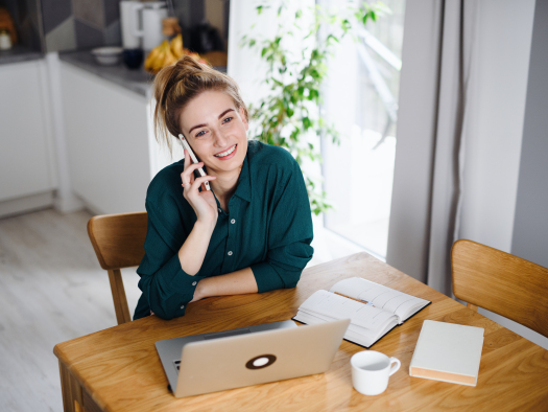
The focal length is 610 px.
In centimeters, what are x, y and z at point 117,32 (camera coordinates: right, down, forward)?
(-96, -106, 371)

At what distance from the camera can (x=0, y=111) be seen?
135 inches

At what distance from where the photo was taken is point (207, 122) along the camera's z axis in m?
1.47

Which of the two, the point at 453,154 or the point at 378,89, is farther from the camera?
the point at 378,89

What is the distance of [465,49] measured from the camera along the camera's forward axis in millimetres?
1879

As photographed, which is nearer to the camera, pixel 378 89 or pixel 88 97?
pixel 378 89

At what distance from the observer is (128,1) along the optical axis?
3385 mm

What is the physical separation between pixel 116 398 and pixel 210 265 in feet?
1.73

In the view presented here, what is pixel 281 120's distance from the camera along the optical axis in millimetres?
2580

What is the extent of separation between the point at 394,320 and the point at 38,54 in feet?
9.56

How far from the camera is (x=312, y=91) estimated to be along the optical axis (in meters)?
2.46

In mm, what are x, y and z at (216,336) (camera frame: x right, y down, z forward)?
(-120, 273, 1273)

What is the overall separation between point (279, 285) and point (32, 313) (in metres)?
1.66

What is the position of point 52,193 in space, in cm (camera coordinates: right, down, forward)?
(-142, -8, 389)

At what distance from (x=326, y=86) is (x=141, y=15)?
121 centimetres

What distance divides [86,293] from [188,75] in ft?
5.67

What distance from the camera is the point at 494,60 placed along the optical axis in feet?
6.20

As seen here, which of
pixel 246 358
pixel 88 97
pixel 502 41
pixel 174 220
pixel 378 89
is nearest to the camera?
pixel 246 358

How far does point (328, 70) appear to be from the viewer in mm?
2703

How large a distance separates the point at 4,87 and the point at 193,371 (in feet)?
9.54

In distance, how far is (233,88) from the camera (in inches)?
60.8

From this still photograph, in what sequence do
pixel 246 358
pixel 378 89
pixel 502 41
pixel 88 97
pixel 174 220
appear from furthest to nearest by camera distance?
pixel 88 97, pixel 378 89, pixel 502 41, pixel 174 220, pixel 246 358

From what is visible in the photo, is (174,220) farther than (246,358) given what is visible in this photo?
Yes
